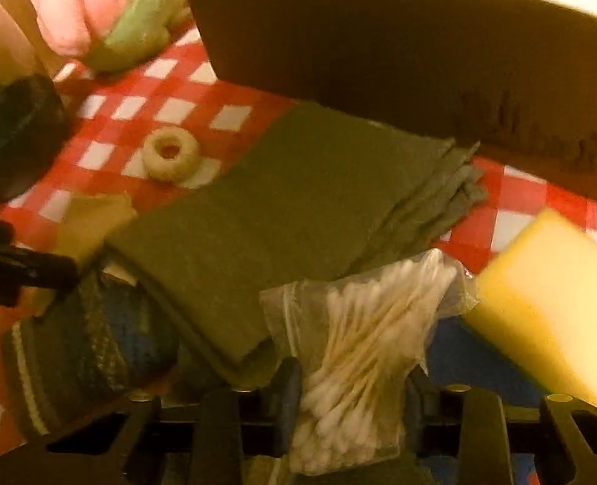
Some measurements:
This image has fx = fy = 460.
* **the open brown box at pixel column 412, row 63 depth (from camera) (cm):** 25.0
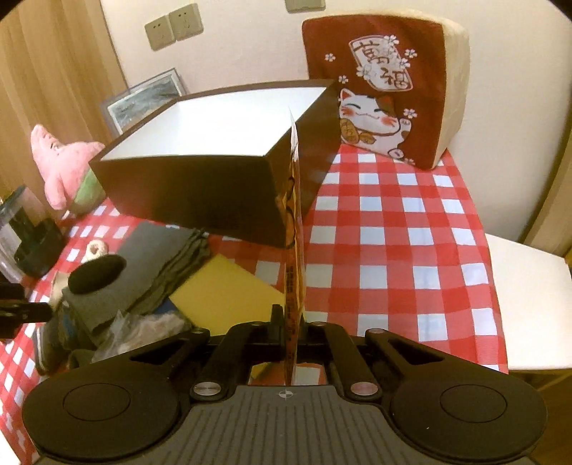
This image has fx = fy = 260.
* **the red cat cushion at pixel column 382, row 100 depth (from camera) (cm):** 32.2
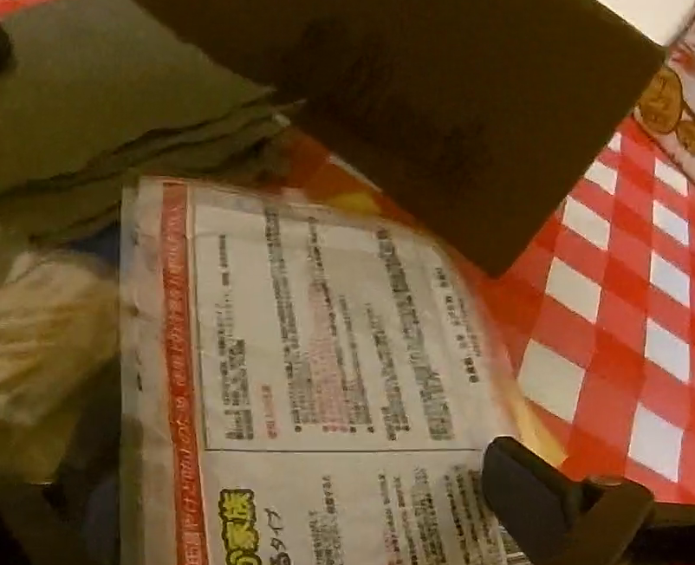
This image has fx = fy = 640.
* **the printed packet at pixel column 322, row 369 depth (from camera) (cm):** 16.1
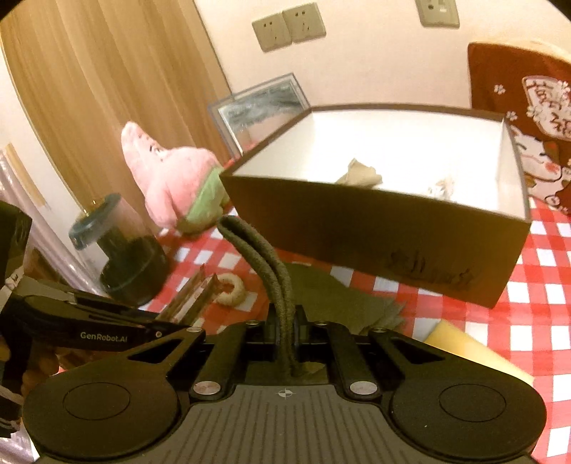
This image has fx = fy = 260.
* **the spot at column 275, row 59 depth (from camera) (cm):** 53.9
